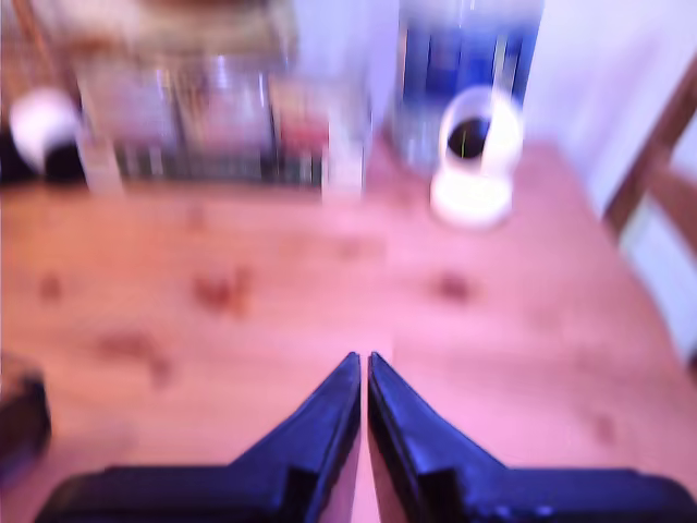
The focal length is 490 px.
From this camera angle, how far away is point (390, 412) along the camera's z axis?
9.6cm

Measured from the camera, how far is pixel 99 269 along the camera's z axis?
0.408 m

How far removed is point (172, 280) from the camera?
1.305ft

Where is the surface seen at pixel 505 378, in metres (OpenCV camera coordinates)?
(0.097, 0.074, 0.318)

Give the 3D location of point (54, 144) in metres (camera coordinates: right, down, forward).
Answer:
(-0.324, -0.129, 0.533)

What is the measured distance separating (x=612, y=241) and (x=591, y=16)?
0.337 metres

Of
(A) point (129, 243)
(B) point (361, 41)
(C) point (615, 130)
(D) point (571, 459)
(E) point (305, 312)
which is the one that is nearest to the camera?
(D) point (571, 459)

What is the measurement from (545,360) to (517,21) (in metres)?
0.335

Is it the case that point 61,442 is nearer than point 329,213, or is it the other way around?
point 61,442

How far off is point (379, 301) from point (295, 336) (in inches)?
2.84

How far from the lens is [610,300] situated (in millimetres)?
385

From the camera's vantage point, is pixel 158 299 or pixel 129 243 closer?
pixel 158 299

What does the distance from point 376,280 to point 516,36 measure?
28.9 centimetres

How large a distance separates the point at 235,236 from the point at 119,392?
0.183m

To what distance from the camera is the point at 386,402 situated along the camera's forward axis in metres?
0.100

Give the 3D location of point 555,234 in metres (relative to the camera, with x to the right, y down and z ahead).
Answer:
(0.188, -0.028, 0.463)

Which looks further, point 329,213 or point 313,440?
point 329,213

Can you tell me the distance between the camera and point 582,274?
0.413m

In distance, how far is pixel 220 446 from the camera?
0.275 meters

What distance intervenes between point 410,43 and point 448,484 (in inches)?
21.18

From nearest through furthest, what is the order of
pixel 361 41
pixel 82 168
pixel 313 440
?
pixel 313 440 → pixel 82 168 → pixel 361 41

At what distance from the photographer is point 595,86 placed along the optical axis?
0.666 metres

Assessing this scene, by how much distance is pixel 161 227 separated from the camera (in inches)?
18.27
